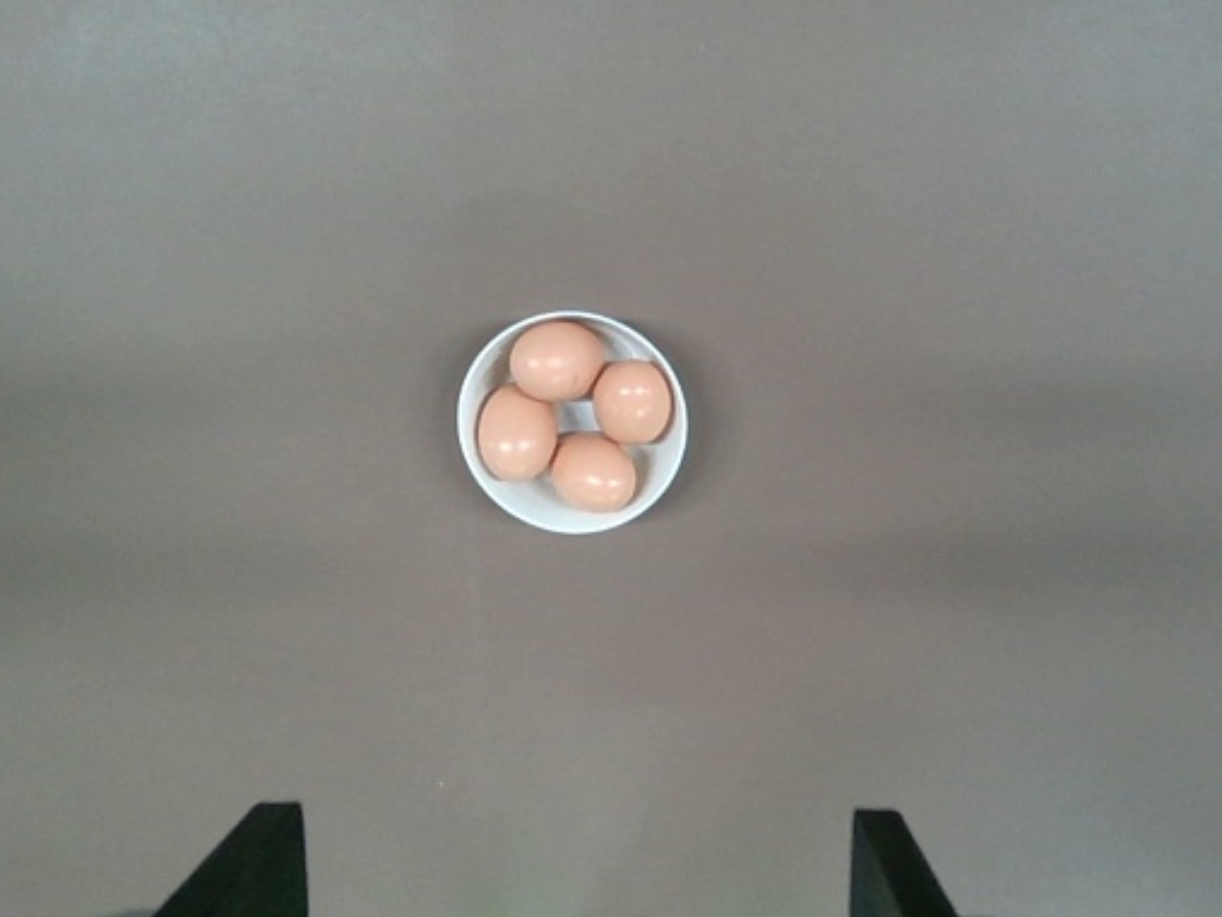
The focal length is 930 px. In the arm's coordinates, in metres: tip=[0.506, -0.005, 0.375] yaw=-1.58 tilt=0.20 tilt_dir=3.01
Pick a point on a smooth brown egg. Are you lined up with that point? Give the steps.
Smooth brown egg: at (559, 355)
Going straight down, the gripper lands at: (635, 407)
Gap right in the image ≈ -0.038 m
Gap up in the image ≈ 0.028 m
Image right, in the arm's axes = (cos(yaw), sin(yaw)) = (cos(-1.58), sin(-1.58)) = (-0.009, -1.000)
Image up, in the arm's axes = (-sin(yaw), cos(yaw)) = (1.000, -0.009)
Move = gap right × image right + gap up × image up = -0.038 × (-0.009, -1.000) + 0.028 × (1.000, -0.009) = (0.028, 0.038) m
Goal = tip + move = (0.506, -0.005) + (0.028, 0.038) = (0.534, 0.033) m
Distance to move = √(0.028² + 0.038²) = 0.047 m
Lined up (within 0.02 m)? 0.047 ≥ 0.02, so no
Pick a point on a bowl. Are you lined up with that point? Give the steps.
Bowl: at (532, 499)
Going straight down, the gripper lands at: (635, 407)
Gap right in the image ≈ -0.057 m
Gap up in the image ≈ -0.053 m
Image right, in the arm's axes = (cos(yaw), sin(yaw)) = (cos(-1.58), sin(-1.58)) = (-0.009, -1.000)
Image up, in the arm's axes = (-sin(yaw), cos(yaw)) = (1.000, -0.009)
Move = gap right × image right + gap up × image up = -0.057 × (-0.009, -1.000) + (-0.053) × (1.000, -0.009) = (-0.052, 0.057) m
Goal = tip + move = (0.506, -0.005) + (-0.052, 0.057) = (0.454, 0.052) m
Distance to move = √((-0.052)² + 0.057²) = 0.077 m
Lined up (within 0.02 m)? 0.077 ≥ 0.02, so no
